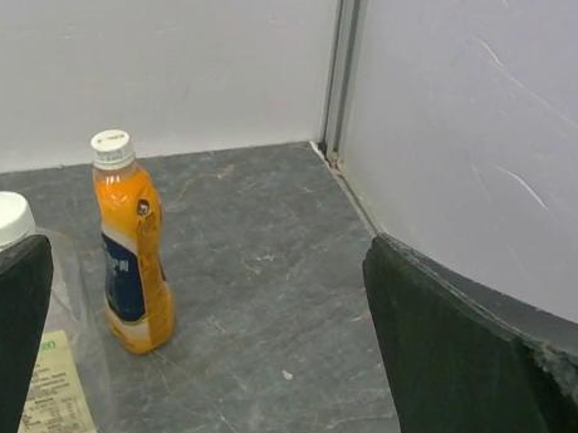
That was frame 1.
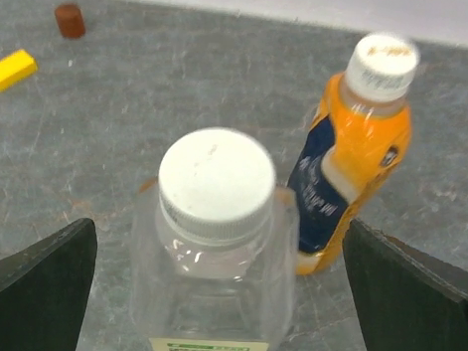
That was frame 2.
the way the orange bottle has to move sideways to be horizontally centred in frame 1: right.
